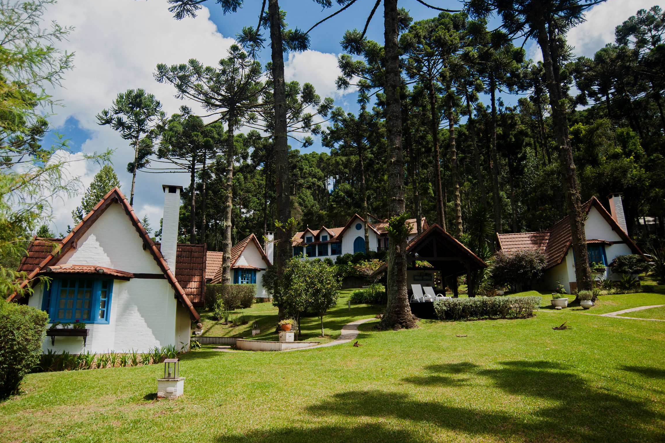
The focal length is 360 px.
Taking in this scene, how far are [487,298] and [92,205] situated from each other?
102ft

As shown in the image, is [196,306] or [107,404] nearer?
[107,404]

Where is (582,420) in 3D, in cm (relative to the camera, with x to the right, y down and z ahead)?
(344, 274, 503)

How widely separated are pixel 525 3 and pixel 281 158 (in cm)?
1469

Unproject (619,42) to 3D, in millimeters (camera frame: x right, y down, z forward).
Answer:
(29579, -18493, 38201)

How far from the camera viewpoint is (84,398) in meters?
6.98

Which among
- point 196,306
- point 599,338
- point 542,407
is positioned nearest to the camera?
point 542,407

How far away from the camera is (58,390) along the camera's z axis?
760 centimetres

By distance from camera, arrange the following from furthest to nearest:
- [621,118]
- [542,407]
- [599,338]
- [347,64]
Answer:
[621,118] > [347,64] > [599,338] > [542,407]

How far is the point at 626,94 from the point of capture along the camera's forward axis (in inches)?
1446

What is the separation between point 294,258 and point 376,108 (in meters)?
24.9

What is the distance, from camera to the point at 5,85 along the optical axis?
4.92 meters

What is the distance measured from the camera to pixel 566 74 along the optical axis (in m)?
35.7

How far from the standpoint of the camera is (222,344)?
16260mm

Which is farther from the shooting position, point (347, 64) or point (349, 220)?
point (349, 220)

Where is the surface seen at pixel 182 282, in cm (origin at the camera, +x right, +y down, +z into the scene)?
(-599, 243, 1409)

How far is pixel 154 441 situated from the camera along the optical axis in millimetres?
4870

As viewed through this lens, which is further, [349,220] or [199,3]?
[349,220]

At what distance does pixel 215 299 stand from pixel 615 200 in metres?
27.2

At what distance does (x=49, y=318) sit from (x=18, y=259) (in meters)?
7.03

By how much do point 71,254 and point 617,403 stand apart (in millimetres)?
14707

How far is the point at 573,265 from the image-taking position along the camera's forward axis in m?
22.1

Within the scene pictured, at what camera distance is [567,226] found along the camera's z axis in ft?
78.7
